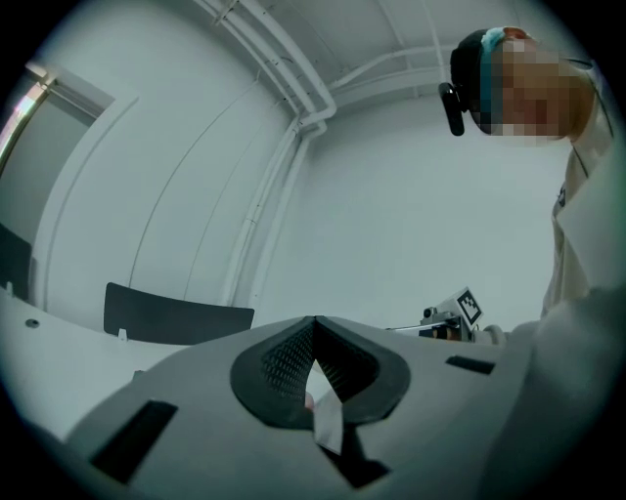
- Checking: how far is the surface at 332,272 from my camera right now in centimetres? Tell me briefly.
- 101.2 centimetres or so.
- How far from the camera would you say the surface at 406,303 is in centimetres? Tell me briefly.
- Around 73.3 centimetres.
- The surface at 316,281 closer than the surface at 216,330? Yes or no?
- No
- Checking: how far is the surface at 293,242 from the surface at 360,228 in centimetres? Tell me briefly.
- ~56.8 centimetres
